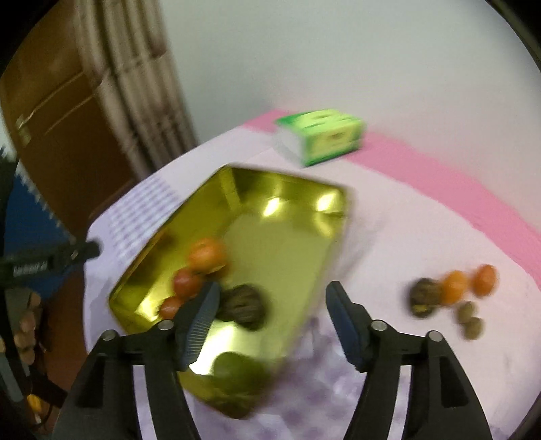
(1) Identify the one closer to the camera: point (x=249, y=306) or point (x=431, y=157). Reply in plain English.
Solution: Should be point (x=249, y=306).
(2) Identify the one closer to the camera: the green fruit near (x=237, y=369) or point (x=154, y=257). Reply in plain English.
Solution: Should be the green fruit near (x=237, y=369).
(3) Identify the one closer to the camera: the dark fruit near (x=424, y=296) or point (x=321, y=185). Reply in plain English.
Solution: Should be the dark fruit near (x=424, y=296).
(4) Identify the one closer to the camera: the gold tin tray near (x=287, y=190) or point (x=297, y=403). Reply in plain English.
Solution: Should be point (x=297, y=403).
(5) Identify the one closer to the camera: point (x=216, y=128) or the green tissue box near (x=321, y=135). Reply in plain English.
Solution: Should be the green tissue box near (x=321, y=135).
